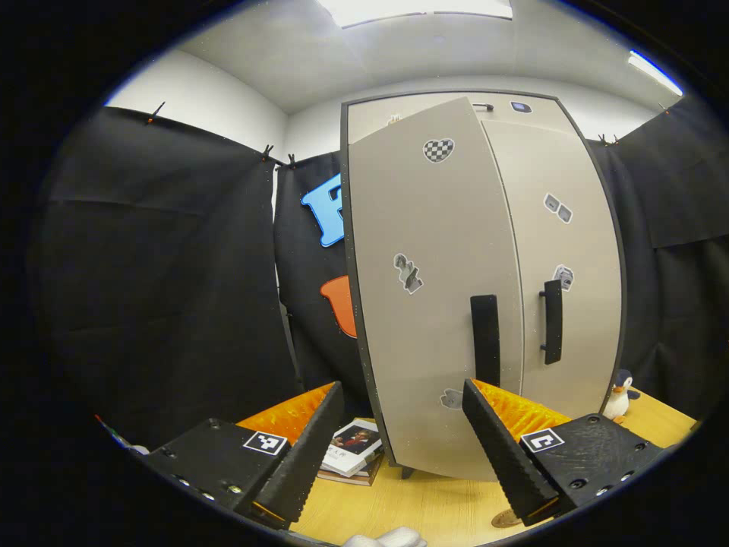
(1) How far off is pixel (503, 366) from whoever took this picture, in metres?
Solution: About 0.250 m.
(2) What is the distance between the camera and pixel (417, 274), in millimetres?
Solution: About 319 mm.
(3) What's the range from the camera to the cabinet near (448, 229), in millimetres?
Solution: About 290 mm.
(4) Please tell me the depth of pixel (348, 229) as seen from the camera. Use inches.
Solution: About 15.6 in.
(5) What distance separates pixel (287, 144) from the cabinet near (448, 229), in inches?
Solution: About 64.5 in.
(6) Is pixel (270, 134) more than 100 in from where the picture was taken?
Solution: No.
